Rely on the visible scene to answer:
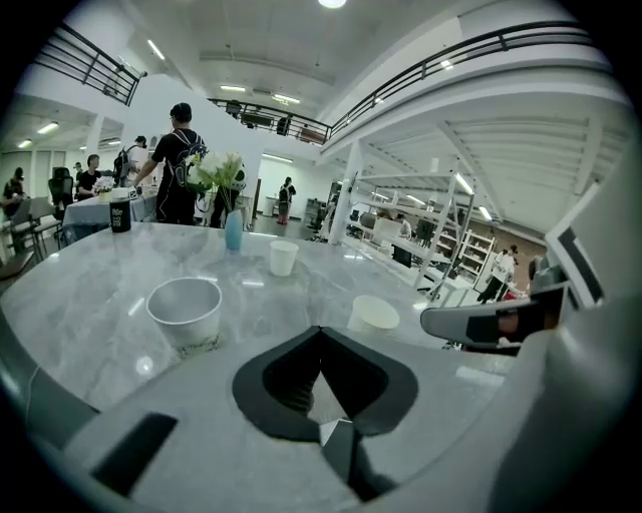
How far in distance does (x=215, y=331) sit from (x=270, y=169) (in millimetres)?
5611

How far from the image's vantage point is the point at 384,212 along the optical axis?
6.781ft

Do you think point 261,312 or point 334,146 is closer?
point 261,312

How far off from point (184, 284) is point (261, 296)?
0.525 ft

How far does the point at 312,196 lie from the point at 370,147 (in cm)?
263.2

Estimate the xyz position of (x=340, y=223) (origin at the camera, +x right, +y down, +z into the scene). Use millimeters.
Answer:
(397, -584, 3068)

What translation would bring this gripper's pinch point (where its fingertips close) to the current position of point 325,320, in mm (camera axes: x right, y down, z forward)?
(0, 72, 155)

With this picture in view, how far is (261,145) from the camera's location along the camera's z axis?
3082mm

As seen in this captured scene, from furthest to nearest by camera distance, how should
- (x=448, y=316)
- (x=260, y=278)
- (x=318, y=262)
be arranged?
(x=318, y=262) > (x=260, y=278) > (x=448, y=316)

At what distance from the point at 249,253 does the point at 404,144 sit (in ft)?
11.909

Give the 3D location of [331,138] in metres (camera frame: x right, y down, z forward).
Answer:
(0.294, -3.260, 3.742)

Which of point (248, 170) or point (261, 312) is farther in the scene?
point (248, 170)

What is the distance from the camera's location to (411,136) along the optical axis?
2103 mm

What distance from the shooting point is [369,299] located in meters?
0.234

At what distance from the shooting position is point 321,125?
4294 mm

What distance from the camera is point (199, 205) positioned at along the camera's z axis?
2.597 m

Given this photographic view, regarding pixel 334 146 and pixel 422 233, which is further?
pixel 422 233

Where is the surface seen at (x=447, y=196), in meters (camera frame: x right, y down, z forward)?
(1.191, -0.522, 1.134)

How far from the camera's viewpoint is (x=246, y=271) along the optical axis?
352 mm

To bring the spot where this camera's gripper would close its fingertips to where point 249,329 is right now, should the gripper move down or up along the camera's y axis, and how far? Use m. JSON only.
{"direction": "down", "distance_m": 0.063}

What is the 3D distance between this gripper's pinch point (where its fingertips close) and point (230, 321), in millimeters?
184

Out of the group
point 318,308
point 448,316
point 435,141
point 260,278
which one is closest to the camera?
point 448,316

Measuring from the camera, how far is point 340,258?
0.626 metres

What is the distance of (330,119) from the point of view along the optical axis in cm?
450.4

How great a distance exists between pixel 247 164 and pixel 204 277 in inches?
144.60

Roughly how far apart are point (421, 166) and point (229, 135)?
4.772 m

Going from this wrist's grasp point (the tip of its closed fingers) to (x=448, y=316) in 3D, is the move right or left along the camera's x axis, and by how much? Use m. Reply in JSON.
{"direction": "right", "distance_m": 0.101}
